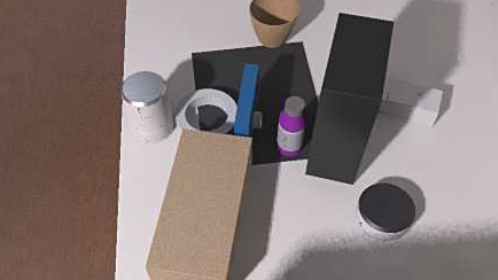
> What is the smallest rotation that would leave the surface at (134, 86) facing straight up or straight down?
approximately 0 degrees
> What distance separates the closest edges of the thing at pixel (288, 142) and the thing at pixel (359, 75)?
approximately 14 mm
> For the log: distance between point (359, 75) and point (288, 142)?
approximately 197 mm
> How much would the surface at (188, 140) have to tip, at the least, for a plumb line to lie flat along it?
approximately 90 degrees
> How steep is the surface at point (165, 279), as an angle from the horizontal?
approximately 90 degrees
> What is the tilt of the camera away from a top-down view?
approximately 34 degrees
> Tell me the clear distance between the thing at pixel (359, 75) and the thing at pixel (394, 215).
approximately 26 mm
